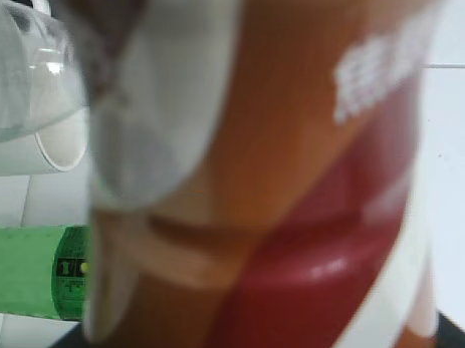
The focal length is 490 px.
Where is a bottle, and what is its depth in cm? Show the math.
Pixel: (20, 271)
Opposite edges: (15, 314), (17, 227)
Size in the image = sqrt((17 - 15)^2 + (314 - 227)^2) = 87 px
Real size: about 5.2 cm
Depth = focal length * real size / size in the image = 490 * 5.2 / 87 = 29.3 cm
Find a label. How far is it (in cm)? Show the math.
Pixel: (69, 263)
Opposite edges: (66, 319), (73, 226)
Size in the image = sqrt((73 - 66)^2 + (319 - 226)^2) = 93 px
Real size: about 5.5 cm
Depth = focal length * real size / size in the image = 490 * 5.5 / 93 = 29.0 cm
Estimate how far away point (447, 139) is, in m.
0.449
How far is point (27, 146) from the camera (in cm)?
27.9
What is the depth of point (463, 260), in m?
0.446
